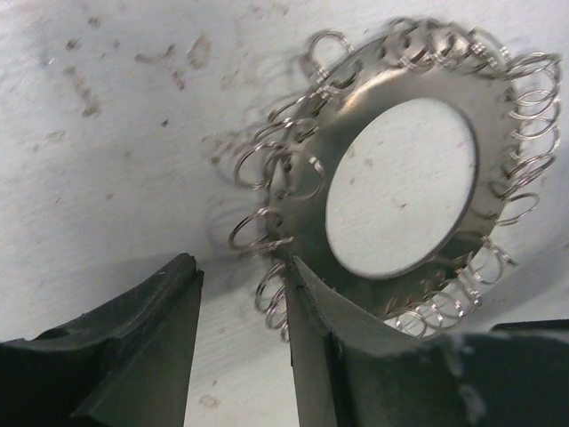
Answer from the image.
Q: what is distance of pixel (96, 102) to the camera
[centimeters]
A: 11.5 cm.
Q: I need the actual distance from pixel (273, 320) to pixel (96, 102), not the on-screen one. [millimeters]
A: 118 mm.
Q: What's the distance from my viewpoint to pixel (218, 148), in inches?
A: 5.4 in.
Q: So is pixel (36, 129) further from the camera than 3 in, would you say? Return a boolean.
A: True
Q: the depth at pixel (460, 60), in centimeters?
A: 17.0 cm.
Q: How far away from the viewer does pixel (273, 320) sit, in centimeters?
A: 17.9 cm.
